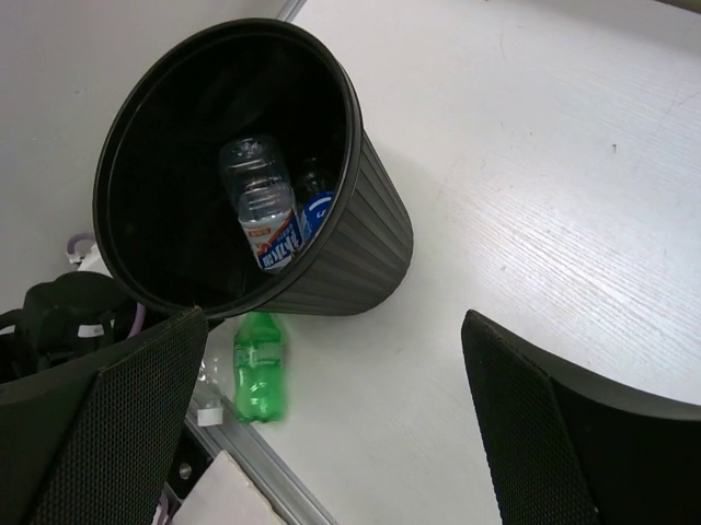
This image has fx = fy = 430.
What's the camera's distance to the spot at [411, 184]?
About 544 mm
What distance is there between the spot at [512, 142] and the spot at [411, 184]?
About 128 mm
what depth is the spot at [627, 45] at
About 477 mm
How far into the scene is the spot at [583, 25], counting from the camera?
About 500 mm
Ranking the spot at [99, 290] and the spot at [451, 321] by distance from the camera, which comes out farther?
The spot at [451, 321]
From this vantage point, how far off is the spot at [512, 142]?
About 506 mm
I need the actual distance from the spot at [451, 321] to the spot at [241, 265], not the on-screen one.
About 244 mm
